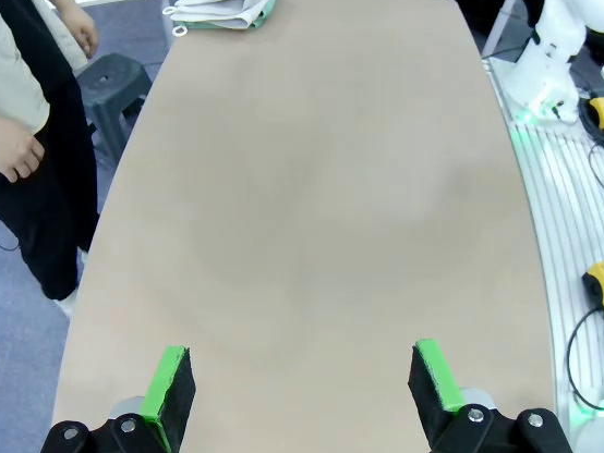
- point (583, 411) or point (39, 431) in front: point (583, 411)
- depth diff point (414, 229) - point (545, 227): -18 cm
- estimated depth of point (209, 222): 48 cm
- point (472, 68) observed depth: 67 cm
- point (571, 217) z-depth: 68 cm
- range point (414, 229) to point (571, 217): 46 cm
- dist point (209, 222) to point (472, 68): 57 cm
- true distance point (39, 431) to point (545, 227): 164 cm
